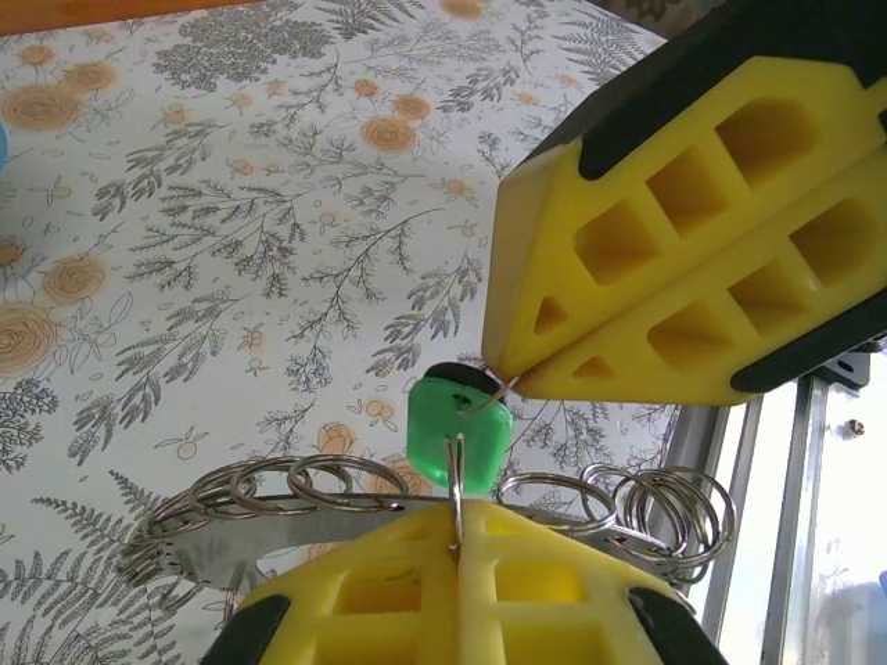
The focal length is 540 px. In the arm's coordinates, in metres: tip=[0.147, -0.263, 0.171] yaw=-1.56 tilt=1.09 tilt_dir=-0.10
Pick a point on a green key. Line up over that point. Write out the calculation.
Green key: at (451, 388)
Spot straight below the gripper: (379, 640)
Gap right in the picture ≈ -0.003 m
Gap up in the picture ≈ 0.022 m
Picture right, in the arm's axes = (cos(yaw), sin(yaw)) = (cos(-1.56), sin(-1.56)) = (0.011, -1.000)
Picture up, in the arm's axes = (-sin(yaw), cos(yaw)) = (1.000, 0.011)
Move = gap right × picture right + gap up × picture up = -0.003 × (0.011, -1.000) + 0.022 × (1.000, 0.011) = (0.022, 0.003) m
Goal = tip + move = (0.147, -0.263) + (0.022, 0.003) = (0.169, -0.260) m
Length of the move = √(0.022² + 0.003²) = 0.022 m
Already lined up (within 0.02 m)? 0.022 ≥ 0.02, so no
